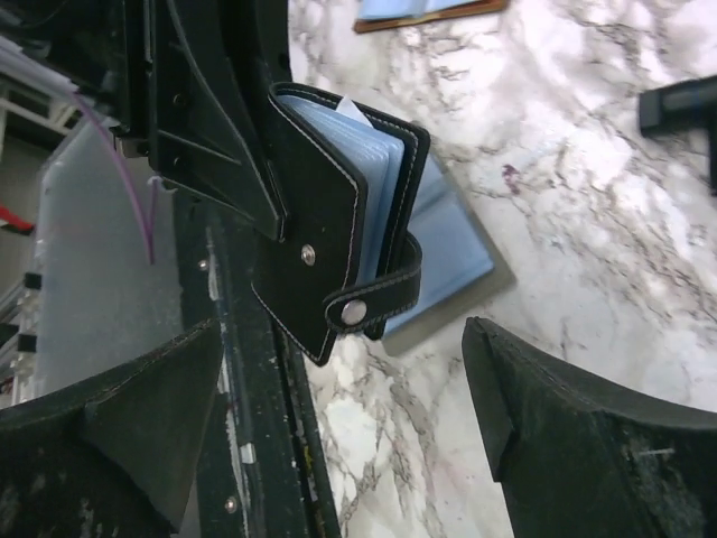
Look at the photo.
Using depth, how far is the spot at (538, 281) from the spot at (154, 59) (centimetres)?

23.5

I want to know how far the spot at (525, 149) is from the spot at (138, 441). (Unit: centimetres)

28.2

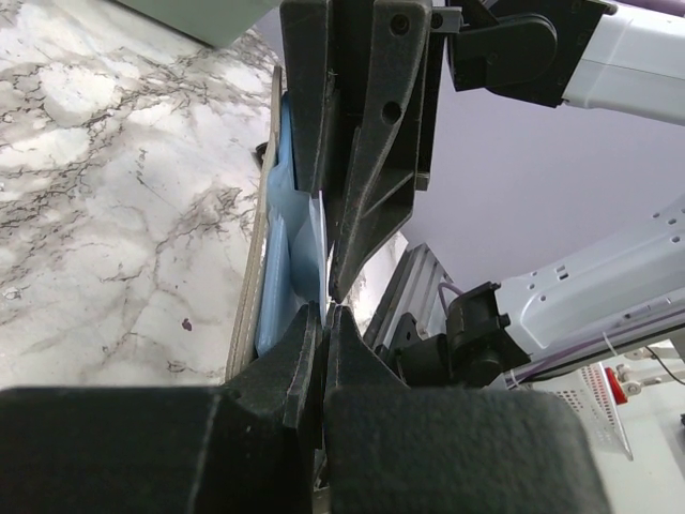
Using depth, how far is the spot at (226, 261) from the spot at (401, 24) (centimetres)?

25.5

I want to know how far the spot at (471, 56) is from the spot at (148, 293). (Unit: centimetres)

25.4

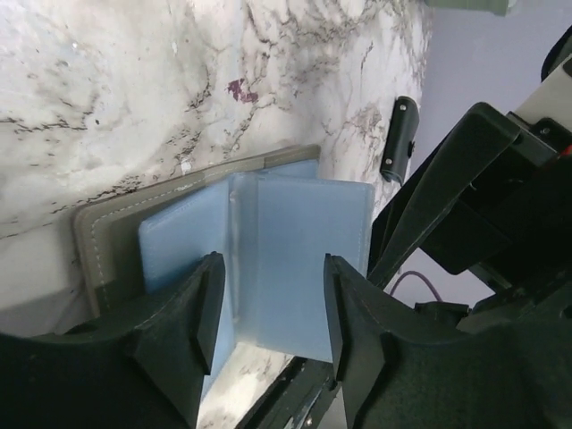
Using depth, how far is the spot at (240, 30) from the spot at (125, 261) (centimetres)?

11.2

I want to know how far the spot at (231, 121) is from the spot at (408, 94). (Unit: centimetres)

45.4

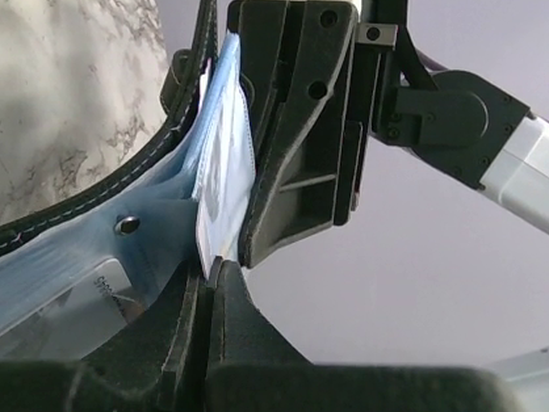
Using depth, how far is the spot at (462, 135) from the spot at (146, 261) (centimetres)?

23.8

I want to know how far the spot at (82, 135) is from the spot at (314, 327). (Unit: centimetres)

49.3

